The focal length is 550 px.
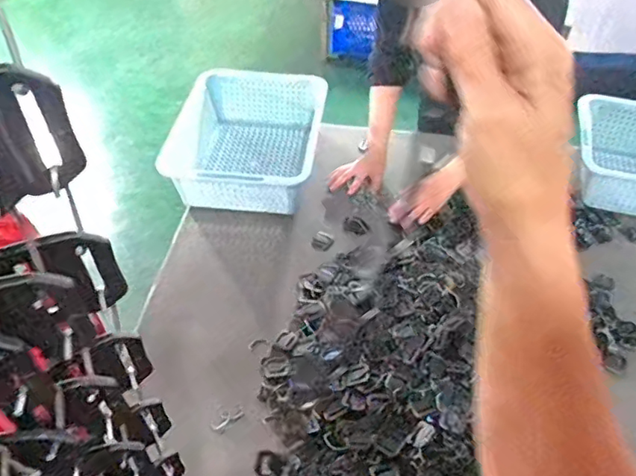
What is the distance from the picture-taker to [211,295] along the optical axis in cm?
102.0

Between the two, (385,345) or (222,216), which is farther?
(222,216)

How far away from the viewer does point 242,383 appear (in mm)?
875

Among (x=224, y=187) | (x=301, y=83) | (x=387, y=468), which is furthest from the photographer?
(x=301, y=83)

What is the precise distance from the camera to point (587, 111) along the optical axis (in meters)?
1.35

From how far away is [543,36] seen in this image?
0.22 m

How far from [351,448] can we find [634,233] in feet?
2.60

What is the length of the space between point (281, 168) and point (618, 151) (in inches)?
33.96

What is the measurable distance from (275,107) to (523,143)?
1177mm

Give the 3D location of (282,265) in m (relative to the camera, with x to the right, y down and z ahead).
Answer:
(-0.069, 0.055, 1.076)

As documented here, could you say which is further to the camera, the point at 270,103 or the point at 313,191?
the point at 270,103

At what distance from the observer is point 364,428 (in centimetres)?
80.5

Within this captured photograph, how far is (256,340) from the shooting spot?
36.75 inches

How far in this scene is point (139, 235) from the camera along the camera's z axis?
7.317 feet

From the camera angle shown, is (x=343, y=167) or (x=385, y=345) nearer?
(x=385, y=345)

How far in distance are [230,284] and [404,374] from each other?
1.244 ft

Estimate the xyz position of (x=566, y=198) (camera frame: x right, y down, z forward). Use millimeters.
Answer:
(110, -17, 242)

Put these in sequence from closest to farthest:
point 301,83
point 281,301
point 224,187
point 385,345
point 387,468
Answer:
point 387,468, point 385,345, point 281,301, point 224,187, point 301,83

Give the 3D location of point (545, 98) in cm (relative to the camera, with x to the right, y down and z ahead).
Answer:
(9.4, -5.8, 22.7)

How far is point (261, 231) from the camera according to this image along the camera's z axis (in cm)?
114.4

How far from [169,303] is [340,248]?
1.107 ft

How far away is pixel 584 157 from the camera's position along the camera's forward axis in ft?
3.81

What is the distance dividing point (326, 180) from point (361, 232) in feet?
0.70
